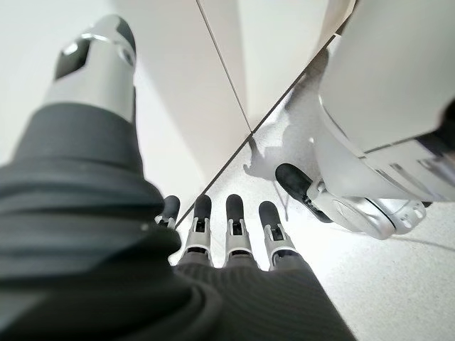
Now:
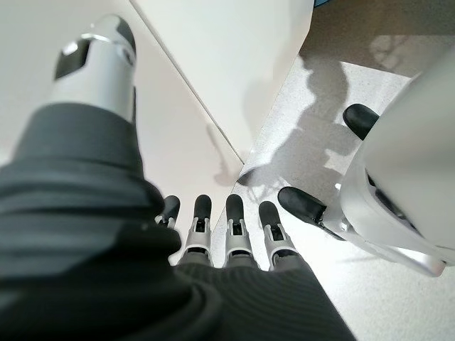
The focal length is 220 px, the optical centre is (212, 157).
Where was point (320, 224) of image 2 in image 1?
[307, 201]
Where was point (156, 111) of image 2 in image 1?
[171, 41]
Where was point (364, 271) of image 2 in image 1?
[336, 253]
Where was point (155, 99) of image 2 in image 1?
[171, 29]
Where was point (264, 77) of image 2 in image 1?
[285, 48]
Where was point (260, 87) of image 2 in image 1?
[280, 56]
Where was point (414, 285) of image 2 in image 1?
[381, 277]
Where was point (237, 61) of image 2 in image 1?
[257, 20]
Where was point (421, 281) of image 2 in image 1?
[388, 274]
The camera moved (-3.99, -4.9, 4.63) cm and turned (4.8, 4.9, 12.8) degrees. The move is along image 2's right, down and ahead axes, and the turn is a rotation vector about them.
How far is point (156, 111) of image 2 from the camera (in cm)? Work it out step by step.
Match in image 1: (171, 41)
Lens distortion: small
Without the rotation = (171, 41) rotated by (-4.8, -4.9, -12.8) degrees = (131, 75)
Disparity in y = 75 - 111 = -36 px
Pixels from centre = 75 - 157 = -82 px
Depth = (focal length * move down - pixels from centre * move ahead) / disparity = (220 * (-4.9) - (-82) * 4.63) / (-36) = (-1078 - (-379.66)) / (-36) = -698.34 / (-36) = 19.4 cm
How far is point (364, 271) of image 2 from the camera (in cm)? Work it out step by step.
Match in image 1: (336, 253)
Lens distortion: too large to triangulate
Depth: about 53.5 cm
